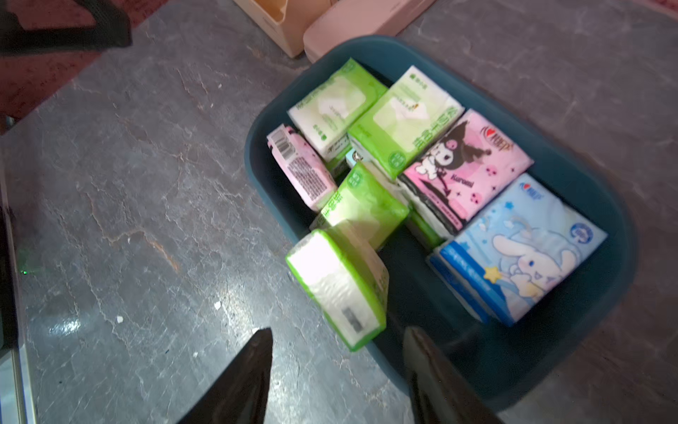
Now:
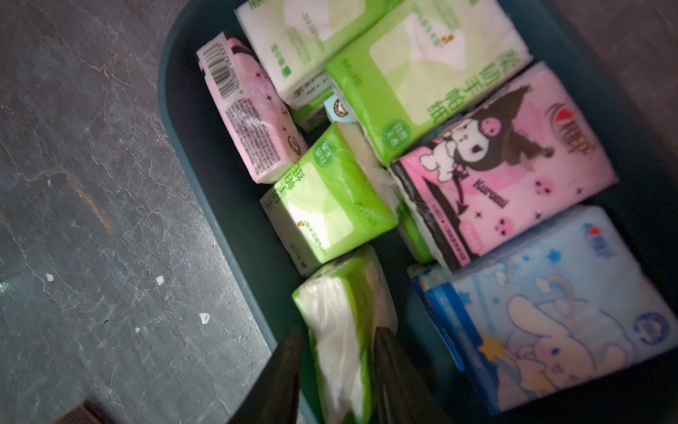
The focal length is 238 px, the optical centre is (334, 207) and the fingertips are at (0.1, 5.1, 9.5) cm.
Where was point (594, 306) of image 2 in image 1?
[544, 229]
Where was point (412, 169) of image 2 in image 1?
[412, 175]
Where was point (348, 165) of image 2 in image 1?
[371, 182]
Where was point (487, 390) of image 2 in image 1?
[499, 306]
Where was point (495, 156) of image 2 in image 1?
[459, 159]
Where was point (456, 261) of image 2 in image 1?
[452, 226]
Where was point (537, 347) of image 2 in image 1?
[519, 263]
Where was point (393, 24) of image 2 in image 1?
[383, 104]
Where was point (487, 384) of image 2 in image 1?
[498, 301]
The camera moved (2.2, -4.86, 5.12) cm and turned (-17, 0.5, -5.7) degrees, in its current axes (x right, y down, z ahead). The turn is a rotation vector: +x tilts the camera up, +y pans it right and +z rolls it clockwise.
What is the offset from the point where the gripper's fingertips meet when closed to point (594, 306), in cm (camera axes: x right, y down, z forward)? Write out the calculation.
Same point in image 1: (544, 229)
Lens distortion: small
Without the rotation = (544, 229) rotated by (17, -0.5, 5.7) degrees = (541, 179)
Parallax in y = 179 − 306 = -127 px
Pixels from centre = 179 − 207 = -28 px
Depth = (focal length × move down − pixels from centre × move ahead) ÷ parallax = (238 × (-4.86) − (-28) × 5.12) ÷ (-127) = (-1156.68 − (-143.36)) ÷ (-127) = -1013.32 ÷ (-127) = 8.0 cm
Right of the camera ≈ 8.8 cm
Down from the camera ≈ 3.1 cm
From the fingertips = (right, down, depth) − fingertips = (8.8, 3.1, 8.0) − (0.1, 5.1, 9.5) = (8.7, -2.0, -1.5) cm
Between the fingers? no
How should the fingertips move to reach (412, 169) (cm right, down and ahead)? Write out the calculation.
Same point in image 1: (412, 175)
Lens distortion: small
Without the rotation = (412, 175) rotated by (17, -0.5, 5.7) degrees = (423, 107)
Parallax in y = 107 − 169 = -62 px
Pixels from centre = 107 − 207 = -100 px
Depth = (focal length × move down − pixels from centre × move ahead) ÷ parallax = (238 × (-4.86) − (-100) × 5.12) ÷ (-62) = (-1156.68 − (-512)) ÷ (-62) = -644.68 ÷ (-62) = 10.4 cm
Right of the camera = (x − centre x) × depth ÷ focal length = (412 − 334) × 10.4 ÷ 238 = 3.4 cm
Down from the camera = (y − centre y) × depth ÷ focal length = (169 − 207) × 10.4 ÷ 238 = -1.7 cm
From the fingertips = (right, down, depth) − fingertips = (3.4, -1.7, 10.4) − (0.1, 5.1, 9.5) = (3.3, -6.8, 0.9) cm
Between the fingers? no
